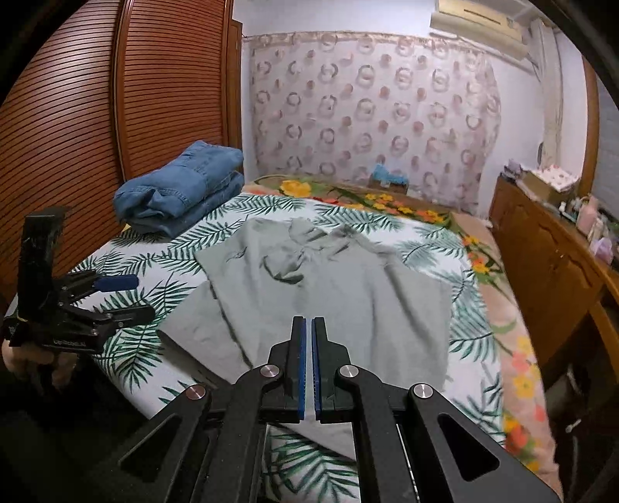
How far does the spot at pixel 354,128 lie from the point of view of this shot, in meters? Roughly is fine.
Relative to the camera, the spot at pixel 354,128 sits at a depth of 1.8 metres.
how far apart the spot at pixel 431,347 and the spot at pixel 391,76
In meters, please. Roughly is fine.
The segment joining the spot at pixel 431,347 and the spot at pixel 391,76 has a length of 2.1 metres.
distance from camera to the spot at pixel 180,201, in meters? Roughly is fine.
From the viewpoint of this photo, the spot at pixel 180,201 is 0.4 metres away.
Where along the depth axis is the spot at pixel 467,151, counting from the camera, in meters? Roughly is fine.
From the viewpoint of this photo, the spot at pixel 467,151 is 1.5 metres away.
The spot at pixel 459,174 is how far from the camera, in meters? Roughly is fine.
From the viewpoint of this photo, the spot at pixel 459,174 is 1.6 metres away.
In this picture, how far from the camera is the spot at pixel 441,178, in meters? Roughly is fine.
The distance between the lens and the spot at pixel 441,178 is 1.7 metres.
Given 0.7 metres, is the spot at pixel 391,76 nearer the camera than that? Return a boolean.
False
